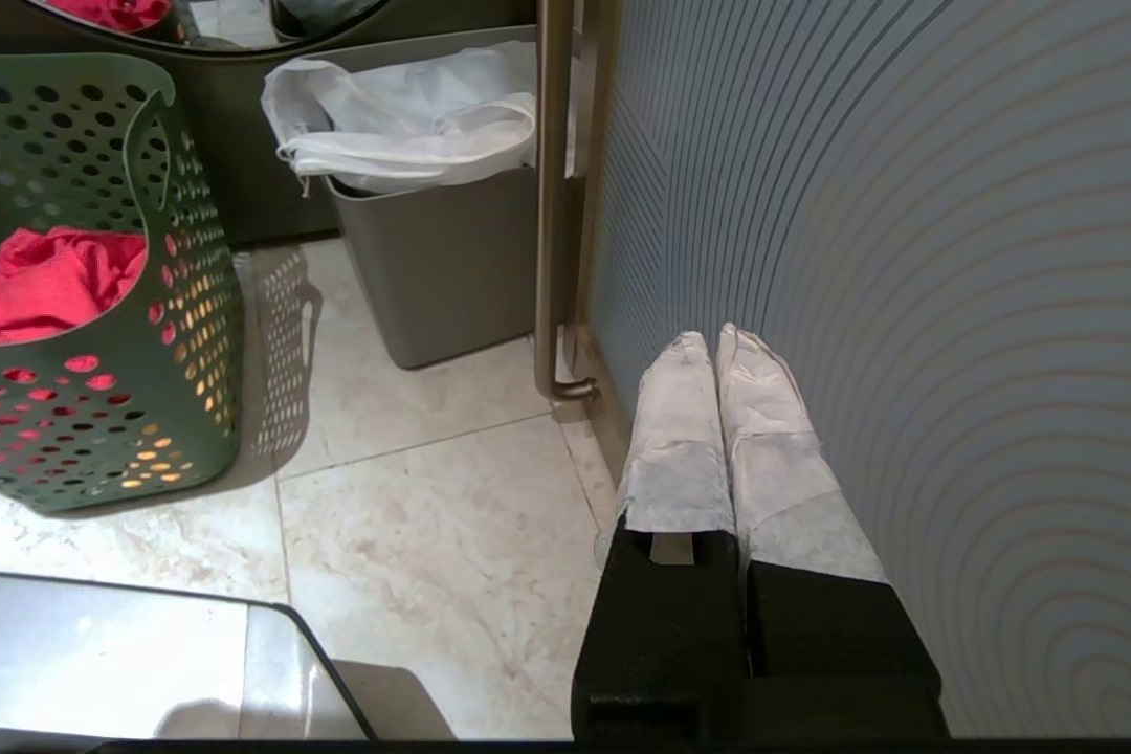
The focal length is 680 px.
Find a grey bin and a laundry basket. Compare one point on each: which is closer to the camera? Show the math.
Grey bin: at (442, 239), depth ≈ 72.8 cm
Laundry basket: at (112, 396), depth ≈ 57.5 cm
Depths: 57.5 < 72.8
Closer to the camera: laundry basket
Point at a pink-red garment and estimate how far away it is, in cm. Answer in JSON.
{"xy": [65, 270], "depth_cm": 64.3}
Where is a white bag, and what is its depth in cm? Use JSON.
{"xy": [405, 127], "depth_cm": 68.4}
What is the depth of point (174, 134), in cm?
65.6
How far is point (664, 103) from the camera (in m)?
0.480
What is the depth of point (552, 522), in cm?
79.7
